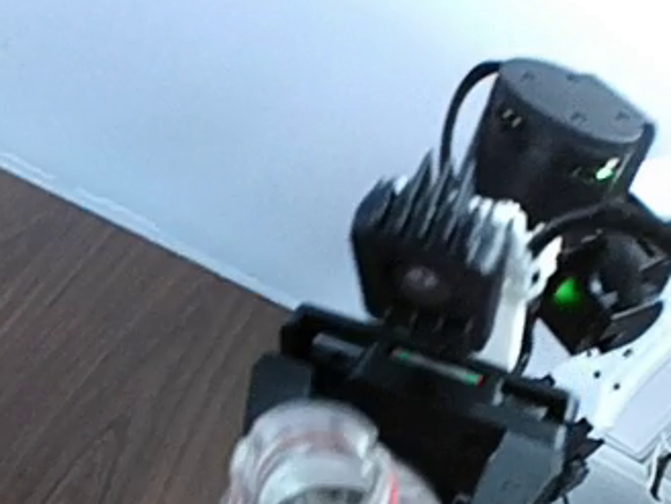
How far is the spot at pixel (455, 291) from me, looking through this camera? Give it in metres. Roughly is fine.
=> It's 0.16 m away.
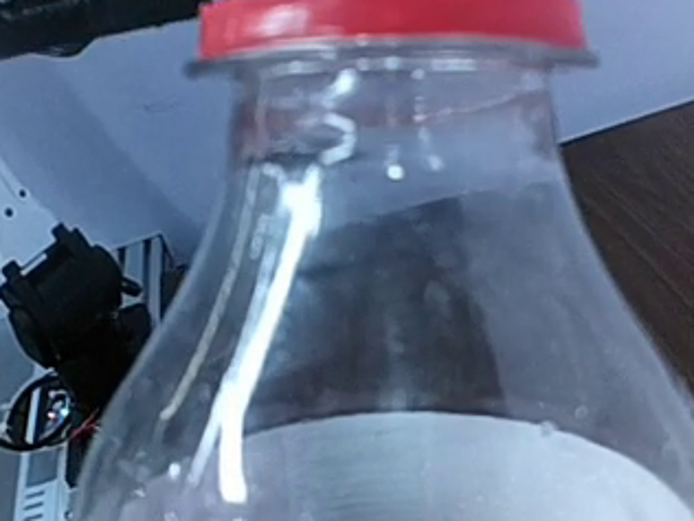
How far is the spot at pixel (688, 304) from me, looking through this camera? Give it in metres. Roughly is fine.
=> It's 0.52 m away.
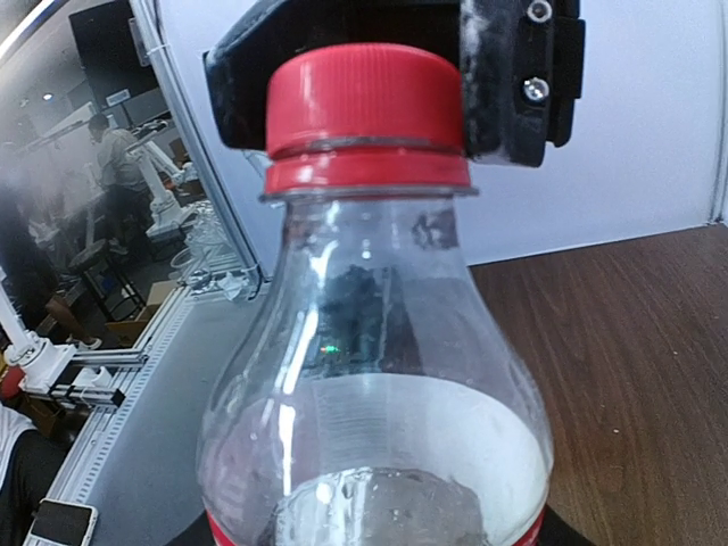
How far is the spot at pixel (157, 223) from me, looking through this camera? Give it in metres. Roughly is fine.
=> It's 1.20 m away.
